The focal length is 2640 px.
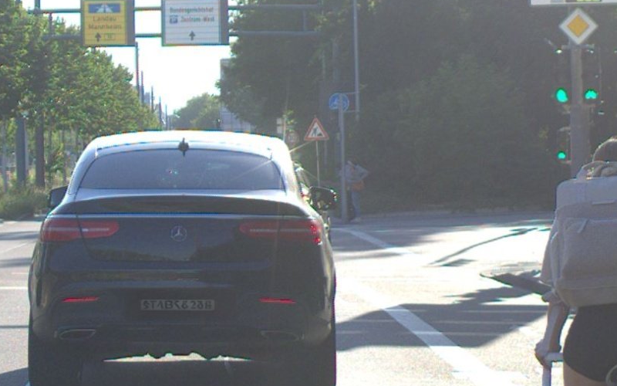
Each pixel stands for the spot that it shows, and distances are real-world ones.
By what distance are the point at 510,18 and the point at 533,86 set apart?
422 cm

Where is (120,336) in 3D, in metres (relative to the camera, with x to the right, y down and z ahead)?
(-1.16, 0.88, 16.31)

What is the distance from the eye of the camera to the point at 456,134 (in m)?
74.8

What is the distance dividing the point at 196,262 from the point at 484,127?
58879mm

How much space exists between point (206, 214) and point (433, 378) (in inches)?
136

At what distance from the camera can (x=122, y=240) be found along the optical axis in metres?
16.3

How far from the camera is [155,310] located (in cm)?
1610

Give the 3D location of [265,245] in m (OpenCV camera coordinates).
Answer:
(-0.26, 0.32, 16.25)

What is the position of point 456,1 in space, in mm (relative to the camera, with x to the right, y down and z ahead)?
(4465, -5685, 79478)

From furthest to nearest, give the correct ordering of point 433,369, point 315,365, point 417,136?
point 417,136 > point 433,369 > point 315,365

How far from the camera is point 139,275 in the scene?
16.3m

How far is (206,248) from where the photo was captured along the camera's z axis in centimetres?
1636

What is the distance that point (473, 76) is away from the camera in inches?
2960

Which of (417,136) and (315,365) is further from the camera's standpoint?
(417,136)

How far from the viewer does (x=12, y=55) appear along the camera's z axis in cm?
7520

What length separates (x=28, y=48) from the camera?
2972 inches

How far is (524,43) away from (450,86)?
2.87 m

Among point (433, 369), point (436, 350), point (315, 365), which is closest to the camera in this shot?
point (315, 365)

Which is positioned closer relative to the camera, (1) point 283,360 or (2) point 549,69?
(1) point 283,360

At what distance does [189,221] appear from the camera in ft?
52.7

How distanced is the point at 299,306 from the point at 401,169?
5996cm

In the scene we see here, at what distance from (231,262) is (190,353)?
0.83 m
